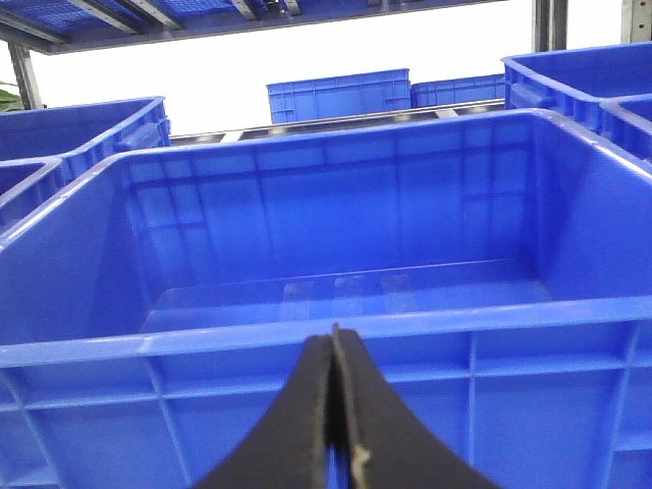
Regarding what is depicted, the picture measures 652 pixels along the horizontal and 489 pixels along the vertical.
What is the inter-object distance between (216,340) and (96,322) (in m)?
0.258

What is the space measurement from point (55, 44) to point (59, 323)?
2049mm

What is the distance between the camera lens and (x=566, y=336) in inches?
8.07

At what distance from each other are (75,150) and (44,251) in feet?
0.686

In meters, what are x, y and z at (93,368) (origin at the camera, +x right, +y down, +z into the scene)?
(-0.101, 0.058, 0.216)

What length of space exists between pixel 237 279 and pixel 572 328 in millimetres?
399

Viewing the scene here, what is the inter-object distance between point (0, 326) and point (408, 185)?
35.4 cm

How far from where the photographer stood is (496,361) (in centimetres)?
21.2

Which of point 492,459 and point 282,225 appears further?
point 282,225

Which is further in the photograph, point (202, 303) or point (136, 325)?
point (202, 303)

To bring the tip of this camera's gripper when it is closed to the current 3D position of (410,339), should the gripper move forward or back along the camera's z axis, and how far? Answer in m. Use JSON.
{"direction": "forward", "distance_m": 0.090}

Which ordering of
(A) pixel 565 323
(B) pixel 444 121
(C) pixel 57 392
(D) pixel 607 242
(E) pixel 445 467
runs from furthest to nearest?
(B) pixel 444 121 → (D) pixel 607 242 → (C) pixel 57 392 → (A) pixel 565 323 → (E) pixel 445 467

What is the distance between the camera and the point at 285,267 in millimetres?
541

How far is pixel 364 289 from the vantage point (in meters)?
0.510

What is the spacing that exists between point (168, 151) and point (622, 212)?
39.1 cm

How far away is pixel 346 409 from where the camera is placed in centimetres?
8.3

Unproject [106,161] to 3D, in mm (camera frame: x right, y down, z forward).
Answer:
(-214, -69, 481)

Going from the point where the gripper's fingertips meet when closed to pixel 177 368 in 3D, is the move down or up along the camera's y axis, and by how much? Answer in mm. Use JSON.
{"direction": "down", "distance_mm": 26}

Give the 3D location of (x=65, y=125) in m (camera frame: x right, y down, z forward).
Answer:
(-0.425, -0.174, 0.811)

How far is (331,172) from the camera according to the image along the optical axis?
493mm

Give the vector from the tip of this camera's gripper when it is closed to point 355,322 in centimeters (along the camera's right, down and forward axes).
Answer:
(1.0, 0.5, 8.9)

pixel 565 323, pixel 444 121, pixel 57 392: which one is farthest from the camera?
pixel 444 121

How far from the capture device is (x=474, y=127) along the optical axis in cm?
47.2

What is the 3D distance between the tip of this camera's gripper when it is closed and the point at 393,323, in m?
0.091

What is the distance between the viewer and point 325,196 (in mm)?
503

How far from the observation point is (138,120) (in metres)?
0.670

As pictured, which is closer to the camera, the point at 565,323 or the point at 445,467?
the point at 445,467
